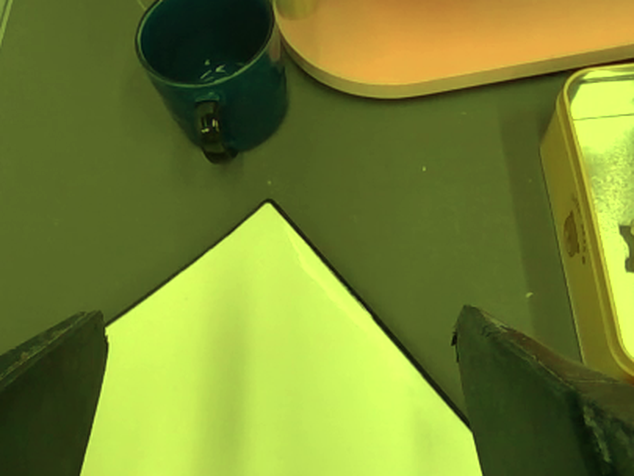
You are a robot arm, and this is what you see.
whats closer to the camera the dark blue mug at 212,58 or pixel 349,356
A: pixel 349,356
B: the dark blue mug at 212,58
A
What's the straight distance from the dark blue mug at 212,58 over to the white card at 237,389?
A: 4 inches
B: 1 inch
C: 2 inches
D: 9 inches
D
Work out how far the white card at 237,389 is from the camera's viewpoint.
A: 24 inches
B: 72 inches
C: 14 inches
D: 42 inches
C
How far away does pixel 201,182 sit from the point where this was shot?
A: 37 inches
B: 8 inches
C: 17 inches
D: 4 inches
C
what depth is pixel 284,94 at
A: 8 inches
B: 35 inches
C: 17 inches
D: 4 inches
C
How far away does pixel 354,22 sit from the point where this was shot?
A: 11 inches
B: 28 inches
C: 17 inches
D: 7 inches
C
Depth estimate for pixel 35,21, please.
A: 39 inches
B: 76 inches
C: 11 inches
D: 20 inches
D
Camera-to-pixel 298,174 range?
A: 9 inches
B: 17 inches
B
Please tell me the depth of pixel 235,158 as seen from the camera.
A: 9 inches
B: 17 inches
B
